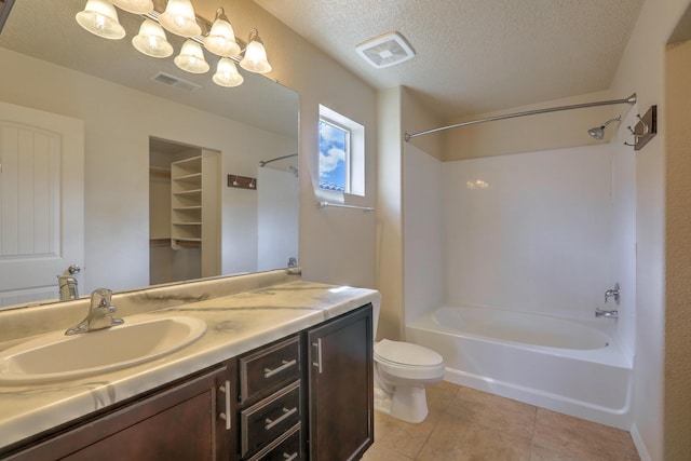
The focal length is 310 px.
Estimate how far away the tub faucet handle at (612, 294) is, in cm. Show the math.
Edges: (616, 282), (616, 304)
True size ≈ 17.1 cm
Apparent size = 304 − 282 = 22 px
Distance = focal length × true size / apparent size = 310 × 17.1 / 22 = 241.0 cm
